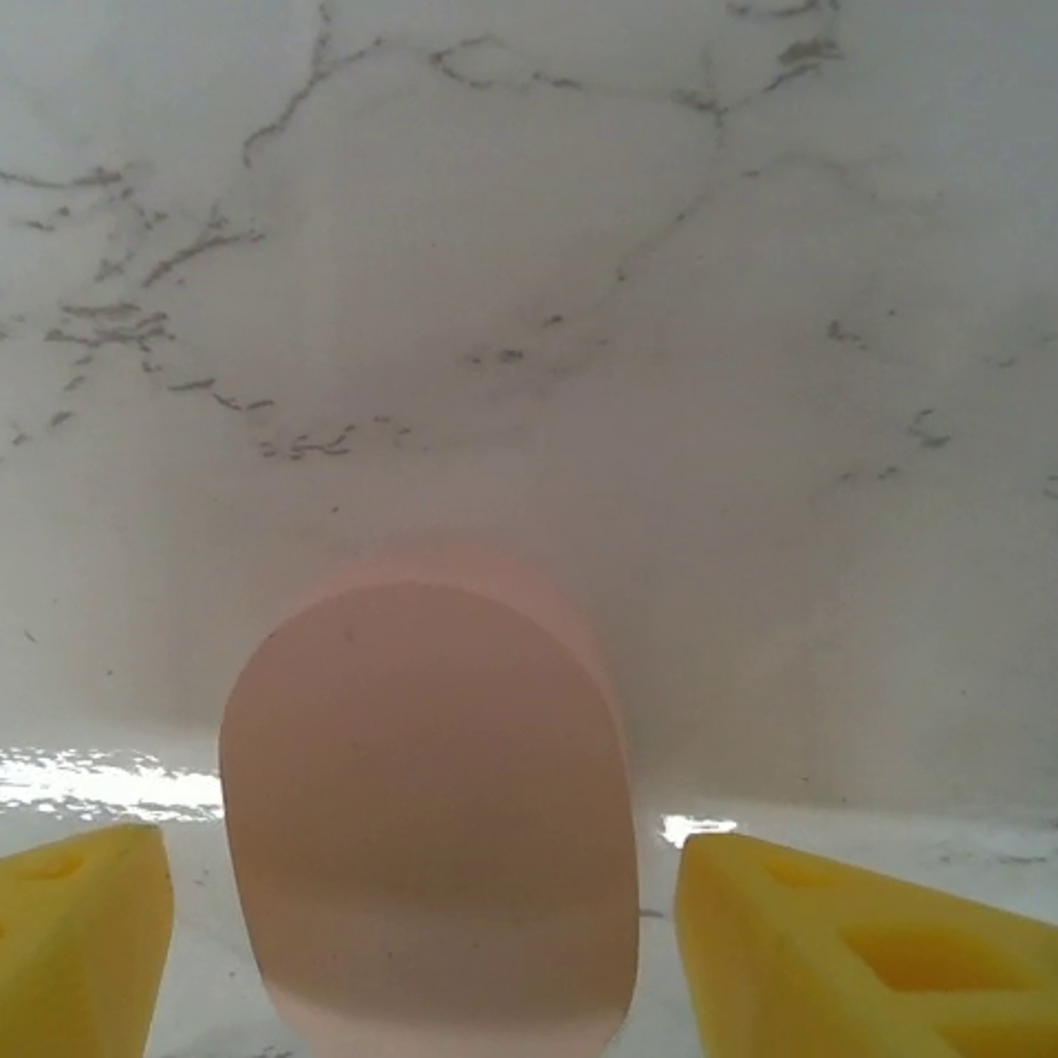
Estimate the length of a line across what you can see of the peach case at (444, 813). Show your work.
Physical size ≈ 4.4 cm
Opposite edges: (225, 821), (630, 807)
Size in pixels = sqrt((630 - 225)^2 + (821 - 807)^2) = 405 px
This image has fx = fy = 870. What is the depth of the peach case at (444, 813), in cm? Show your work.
Depth = focal length * physical size / size in pixels = 870 * 4.4 / 405 = 9.5 cm
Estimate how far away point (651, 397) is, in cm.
9.4
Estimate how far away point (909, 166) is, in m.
0.086
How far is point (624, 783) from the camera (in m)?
0.088
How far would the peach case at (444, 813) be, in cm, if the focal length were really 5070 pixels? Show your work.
Depth = focal length * physical size / size in pixels = 5070 * 4.4 / 405 = 55.1 cm
